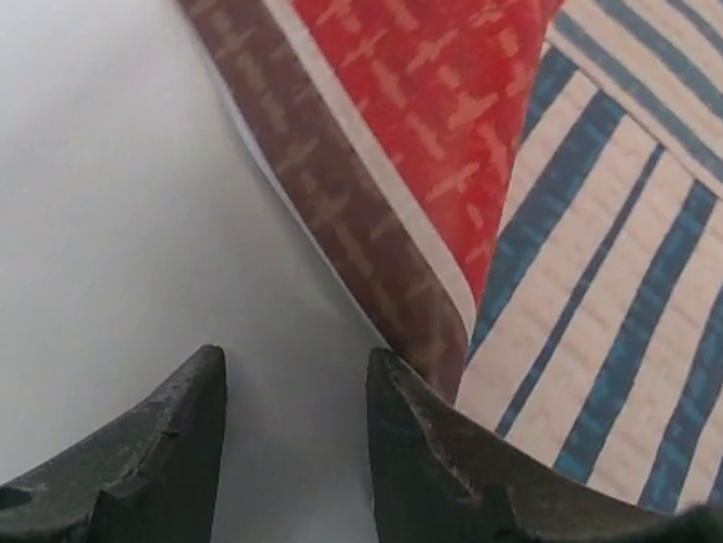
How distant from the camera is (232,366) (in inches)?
5.79

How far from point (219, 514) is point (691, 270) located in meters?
0.16

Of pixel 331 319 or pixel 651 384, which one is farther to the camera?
pixel 651 384

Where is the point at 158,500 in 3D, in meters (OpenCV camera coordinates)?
(-0.023, 0.026, 0.079)

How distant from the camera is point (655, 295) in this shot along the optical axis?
20.8 cm

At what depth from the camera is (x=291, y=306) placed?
0.16 m

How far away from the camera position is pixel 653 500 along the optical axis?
0.18 meters

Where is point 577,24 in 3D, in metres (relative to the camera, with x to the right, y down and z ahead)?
(0.069, -0.079, 0.234)

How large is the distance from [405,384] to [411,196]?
0.06 meters

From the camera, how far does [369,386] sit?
0.469ft

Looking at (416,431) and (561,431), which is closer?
(416,431)

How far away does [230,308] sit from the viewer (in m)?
0.15

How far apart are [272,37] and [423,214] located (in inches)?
2.30

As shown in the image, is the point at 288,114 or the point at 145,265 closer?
the point at 145,265

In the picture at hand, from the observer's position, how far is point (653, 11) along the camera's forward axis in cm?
25.4

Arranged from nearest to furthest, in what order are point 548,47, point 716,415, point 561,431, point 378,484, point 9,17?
point 378,484 → point 9,17 → point 561,431 → point 716,415 → point 548,47

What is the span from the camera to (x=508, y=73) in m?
0.17

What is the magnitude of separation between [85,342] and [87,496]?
0.222 ft

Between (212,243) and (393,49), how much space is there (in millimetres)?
65

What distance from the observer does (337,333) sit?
0.523ft

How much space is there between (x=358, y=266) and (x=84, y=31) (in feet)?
0.27

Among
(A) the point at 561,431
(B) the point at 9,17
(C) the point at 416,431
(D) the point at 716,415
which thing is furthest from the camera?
(D) the point at 716,415

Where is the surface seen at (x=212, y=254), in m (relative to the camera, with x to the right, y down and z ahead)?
(-0.033, -0.004, 0.153)
